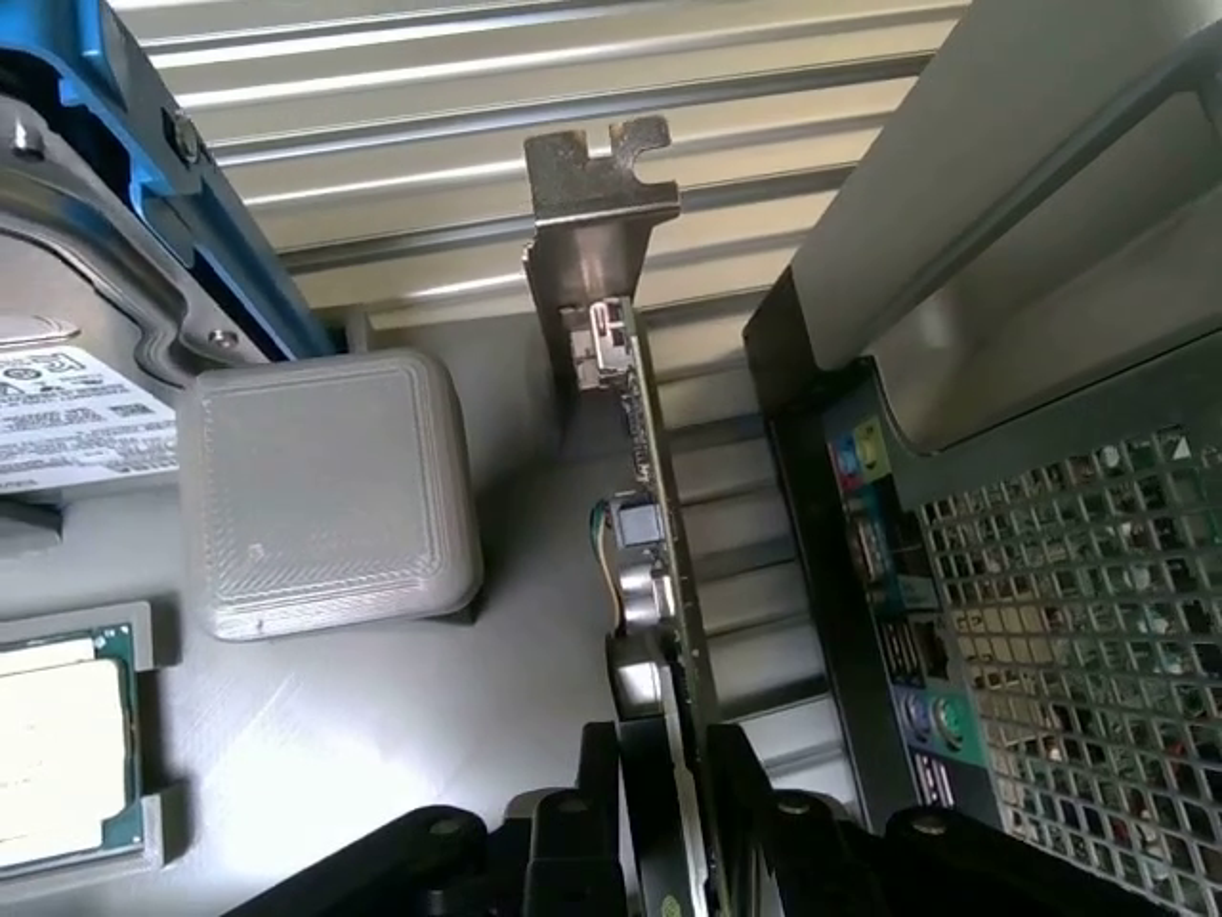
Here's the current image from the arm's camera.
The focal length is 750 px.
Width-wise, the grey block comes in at 1.2 inches.
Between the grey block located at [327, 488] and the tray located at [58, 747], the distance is 6.3 inches.
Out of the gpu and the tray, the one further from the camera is the tray.
